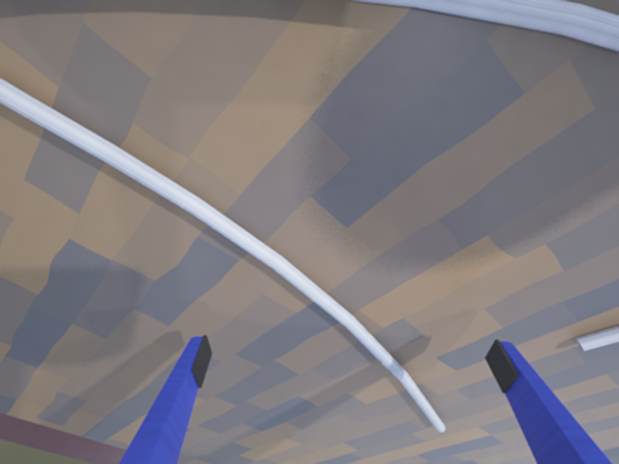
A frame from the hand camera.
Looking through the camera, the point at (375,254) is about 11.0 centimetres away.
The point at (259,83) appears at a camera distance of 7.7 centimetres.
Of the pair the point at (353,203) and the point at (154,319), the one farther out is the point at (154,319).
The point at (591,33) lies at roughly 6.3 centimetres from the camera.
